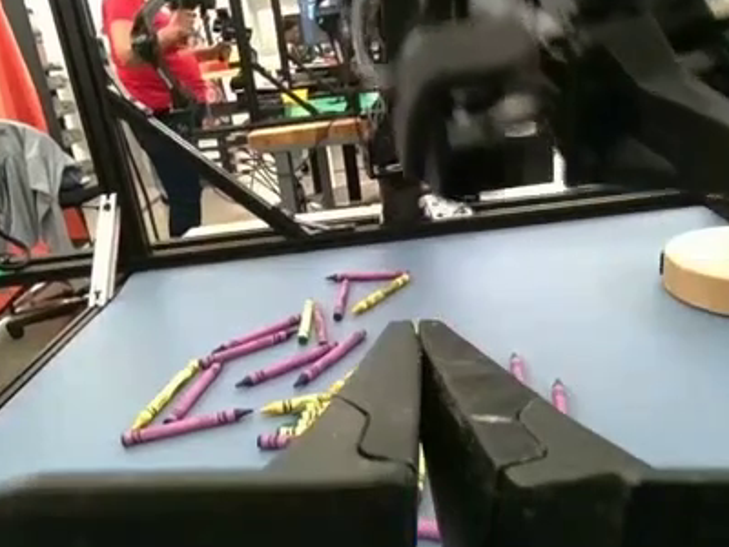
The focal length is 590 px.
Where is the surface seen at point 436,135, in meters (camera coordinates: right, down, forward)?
(0.024, -0.046, 0.199)

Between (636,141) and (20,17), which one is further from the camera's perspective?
(20,17)

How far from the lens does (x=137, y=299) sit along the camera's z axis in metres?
0.695

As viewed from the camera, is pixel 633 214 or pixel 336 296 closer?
pixel 336 296

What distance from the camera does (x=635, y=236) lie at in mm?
672

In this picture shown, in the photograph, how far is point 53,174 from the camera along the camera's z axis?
2627 mm

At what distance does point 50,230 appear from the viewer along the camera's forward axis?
2.613 meters

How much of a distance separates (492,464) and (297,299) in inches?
22.47

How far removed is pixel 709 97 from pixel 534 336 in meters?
0.333

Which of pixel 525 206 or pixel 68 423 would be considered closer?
pixel 68 423

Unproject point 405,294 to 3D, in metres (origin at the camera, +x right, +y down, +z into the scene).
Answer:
(0.041, 0.021, 0.599)

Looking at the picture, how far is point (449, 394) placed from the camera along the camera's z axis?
3.12 inches

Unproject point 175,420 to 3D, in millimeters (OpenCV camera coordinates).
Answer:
(-137, 106, 433)

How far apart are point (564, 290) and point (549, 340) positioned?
98 mm

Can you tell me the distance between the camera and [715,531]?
0.036m

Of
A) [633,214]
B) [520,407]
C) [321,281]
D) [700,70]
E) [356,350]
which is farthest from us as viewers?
[633,214]

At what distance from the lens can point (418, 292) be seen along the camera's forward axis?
60.0 centimetres

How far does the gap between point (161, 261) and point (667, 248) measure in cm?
60.2

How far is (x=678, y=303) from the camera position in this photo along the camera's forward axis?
1.662ft

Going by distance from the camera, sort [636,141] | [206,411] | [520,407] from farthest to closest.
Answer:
1. [206,411]
2. [636,141]
3. [520,407]

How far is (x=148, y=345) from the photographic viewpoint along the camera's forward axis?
0.568 meters

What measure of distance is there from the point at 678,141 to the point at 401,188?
577 mm

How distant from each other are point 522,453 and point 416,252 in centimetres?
65.7
